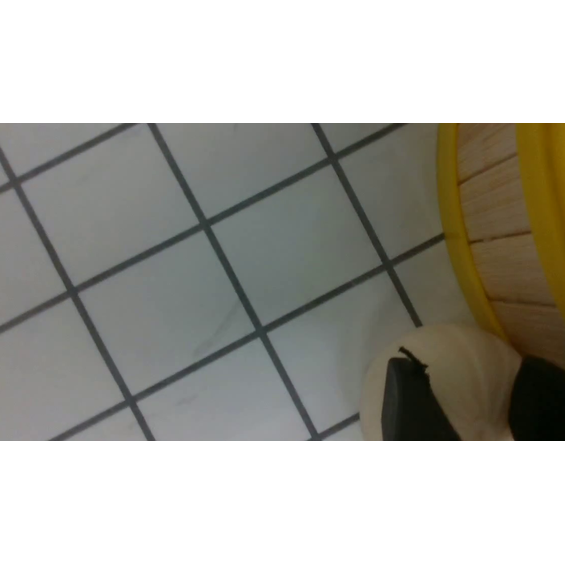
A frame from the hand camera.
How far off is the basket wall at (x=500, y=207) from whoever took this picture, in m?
0.120
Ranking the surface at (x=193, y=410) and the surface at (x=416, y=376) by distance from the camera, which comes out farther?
surface at (x=193, y=410)
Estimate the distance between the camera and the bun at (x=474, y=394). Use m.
0.122
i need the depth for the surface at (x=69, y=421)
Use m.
0.150
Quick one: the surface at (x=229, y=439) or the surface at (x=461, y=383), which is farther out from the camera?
surface at (x=229, y=439)
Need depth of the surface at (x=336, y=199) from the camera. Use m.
0.153
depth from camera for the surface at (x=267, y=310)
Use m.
0.152
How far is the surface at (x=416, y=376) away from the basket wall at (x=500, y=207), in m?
0.052
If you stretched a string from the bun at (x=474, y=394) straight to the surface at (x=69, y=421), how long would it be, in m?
0.125
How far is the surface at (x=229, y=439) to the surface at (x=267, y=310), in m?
0.044
